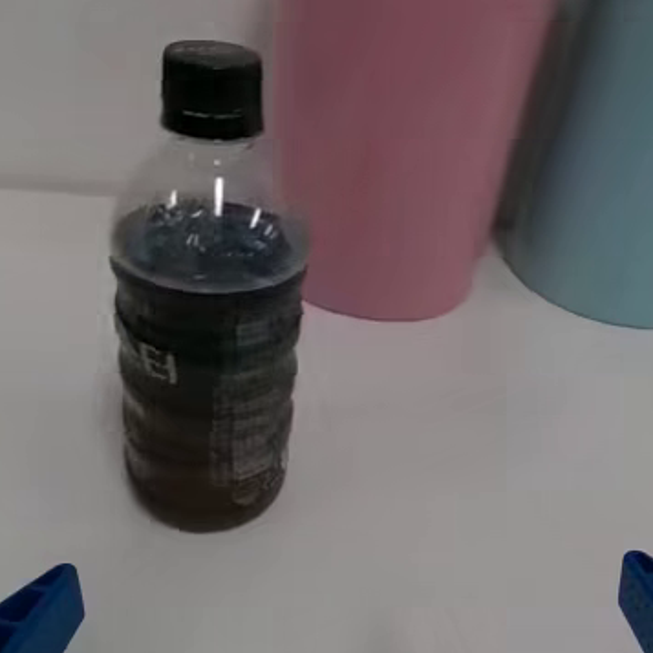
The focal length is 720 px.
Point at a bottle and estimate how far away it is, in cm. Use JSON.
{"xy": [207, 300], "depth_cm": 23.1}
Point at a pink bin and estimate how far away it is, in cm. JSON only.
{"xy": [410, 90], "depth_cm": 36.9}
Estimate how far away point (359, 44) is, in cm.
36.0
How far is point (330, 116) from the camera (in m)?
0.387
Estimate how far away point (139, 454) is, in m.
0.283
